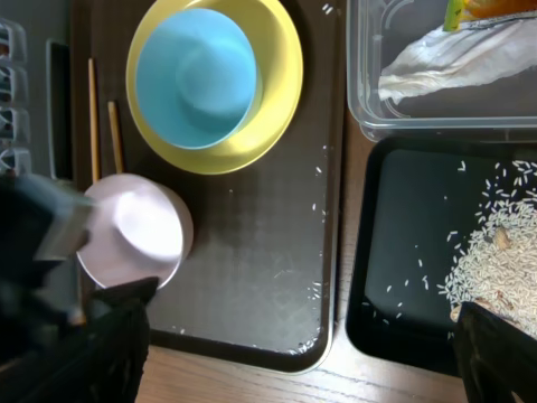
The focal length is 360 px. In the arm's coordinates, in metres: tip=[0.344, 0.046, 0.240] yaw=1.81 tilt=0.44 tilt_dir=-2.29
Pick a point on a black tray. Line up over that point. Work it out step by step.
Black tray: at (408, 216)
Going straight down, the gripper lands at: (369, 219)
Error right in the picture ≈ 0.034 m
Error up in the picture ≈ 0.004 m
Picture right, in the arm's axes = (cos(yaw), sin(yaw)) = (cos(1.81), sin(1.81)) = (-0.237, 0.972)
Picture up, in the arm's axes = (-sin(yaw), cos(yaw)) = (-0.972, -0.237)
Move = error right × picture right + error up × picture up = 0.034 × (-0.237, 0.972) + 0.004 × (-0.972, -0.237) = (-0.012, 0.032) m
Target = tip + move = (0.344, 0.046) + (-0.012, 0.032) = (0.332, 0.078) m
Length of the move = √((-0.012)² + 0.032²) = 0.034 m
Lined up already (within 0.02 m)? 0.034 ≥ 0.02, so no
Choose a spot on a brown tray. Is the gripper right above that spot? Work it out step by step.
Brown tray: at (242, 308)
Going straight down, the gripper lands at: (369, 219)
Error right in the picture ≈ -0.129 m
Error up in the picture ≈ -0.099 m
Picture right, in the arm's axes = (cos(yaw), sin(yaw)) = (cos(1.81), sin(1.81)) = (-0.237, 0.972)
Picture up, in the arm's axes = (-sin(yaw), cos(yaw)) = (-0.972, -0.237)
Move = error right × picture right + error up × picture up = -0.129 × (-0.237, 0.972) + (-0.099) × (-0.972, -0.237) = (0.127, -0.102) m
Target = tip + move = (0.344, 0.046) + (0.127, -0.102) = (0.471, -0.056) m
Length of the move = √(0.127² + (-0.102)²) = 0.163 m
Lined up (within 0.02 m)? 0.163 ≥ 0.02, so no
